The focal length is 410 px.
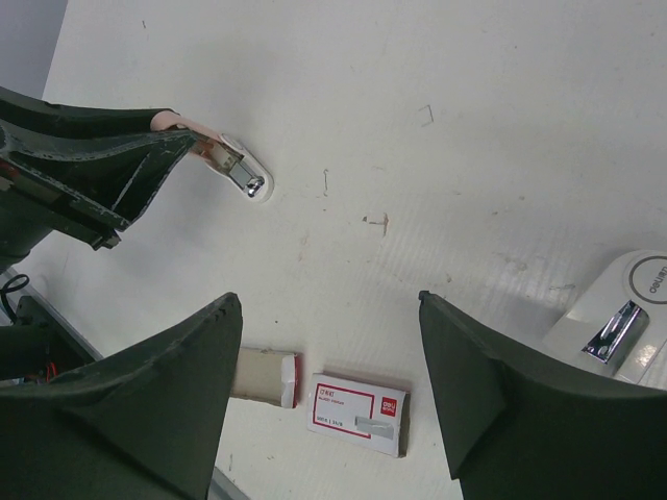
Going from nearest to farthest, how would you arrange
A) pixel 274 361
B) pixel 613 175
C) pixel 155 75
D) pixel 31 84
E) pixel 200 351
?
pixel 200 351, pixel 613 175, pixel 274 361, pixel 155 75, pixel 31 84

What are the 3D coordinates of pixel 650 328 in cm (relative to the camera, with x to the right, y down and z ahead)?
(13.6, 3.3, 17.2)

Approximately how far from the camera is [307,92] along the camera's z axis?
1.061 ft

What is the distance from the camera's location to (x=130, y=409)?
6.8 centimetres

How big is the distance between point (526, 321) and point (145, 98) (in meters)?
0.443

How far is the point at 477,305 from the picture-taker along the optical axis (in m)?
0.237

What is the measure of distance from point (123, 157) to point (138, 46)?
0.293 metres

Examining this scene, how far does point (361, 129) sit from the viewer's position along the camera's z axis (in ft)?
0.961

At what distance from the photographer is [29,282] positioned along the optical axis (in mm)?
556

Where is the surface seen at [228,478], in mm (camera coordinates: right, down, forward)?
(-86, 181, 323)

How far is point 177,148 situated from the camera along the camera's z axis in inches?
11.35

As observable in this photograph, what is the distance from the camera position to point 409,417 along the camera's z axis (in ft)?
0.821

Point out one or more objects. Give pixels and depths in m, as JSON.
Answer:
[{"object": "red-and-white staple box", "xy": [356, 414], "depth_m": 0.254}]

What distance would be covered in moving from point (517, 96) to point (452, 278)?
0.374 ft

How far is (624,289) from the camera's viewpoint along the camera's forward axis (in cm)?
17.9

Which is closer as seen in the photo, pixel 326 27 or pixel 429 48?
pixel 429 48

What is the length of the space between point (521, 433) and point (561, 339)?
14.4 centimetres

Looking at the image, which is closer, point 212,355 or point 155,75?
point 212,355
